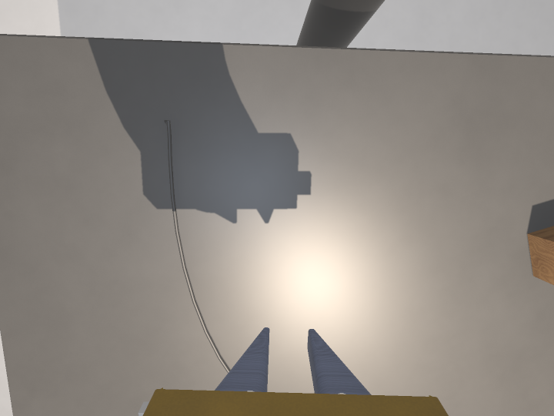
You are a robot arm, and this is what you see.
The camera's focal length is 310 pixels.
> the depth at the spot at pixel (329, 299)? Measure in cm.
28.2
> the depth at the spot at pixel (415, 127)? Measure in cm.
25.9
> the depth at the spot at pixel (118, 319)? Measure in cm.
27.5
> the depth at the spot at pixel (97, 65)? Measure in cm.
23.8
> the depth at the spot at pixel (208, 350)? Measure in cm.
28.5
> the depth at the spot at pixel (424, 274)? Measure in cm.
28.3
